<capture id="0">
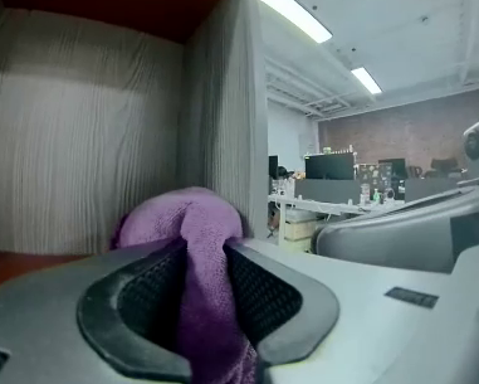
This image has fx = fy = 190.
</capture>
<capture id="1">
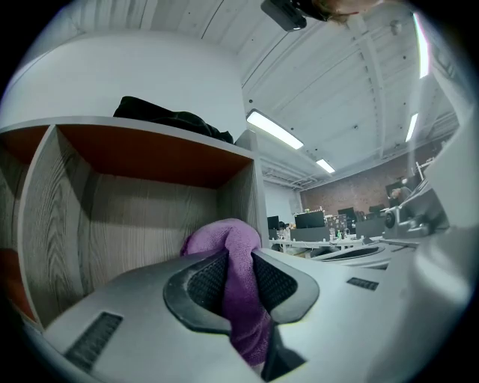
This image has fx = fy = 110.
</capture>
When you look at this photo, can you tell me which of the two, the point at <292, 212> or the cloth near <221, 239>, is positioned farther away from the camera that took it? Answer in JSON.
{"value": "point at <292, 212>"}
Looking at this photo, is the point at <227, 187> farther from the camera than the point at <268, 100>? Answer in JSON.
{"value": false}
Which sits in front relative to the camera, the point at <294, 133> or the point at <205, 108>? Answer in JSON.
{"value": "point at <205, 108>"}
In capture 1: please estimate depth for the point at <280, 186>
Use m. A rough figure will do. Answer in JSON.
{"value_m": 4.60}
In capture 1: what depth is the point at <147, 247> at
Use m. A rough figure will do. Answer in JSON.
{"value_m": 0.15}
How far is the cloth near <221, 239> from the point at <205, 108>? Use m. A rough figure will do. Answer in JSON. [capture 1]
{"value_m": 0.37}
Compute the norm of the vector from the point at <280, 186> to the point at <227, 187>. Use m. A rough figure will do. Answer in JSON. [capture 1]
{"value_m": 4.77}
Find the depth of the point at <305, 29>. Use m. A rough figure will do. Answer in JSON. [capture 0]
{"value_m": 1.40}
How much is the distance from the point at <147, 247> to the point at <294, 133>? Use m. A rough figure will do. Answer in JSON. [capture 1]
{"value_m": 2.71}
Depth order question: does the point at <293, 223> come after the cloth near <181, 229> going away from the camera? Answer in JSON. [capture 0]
{"value": true}
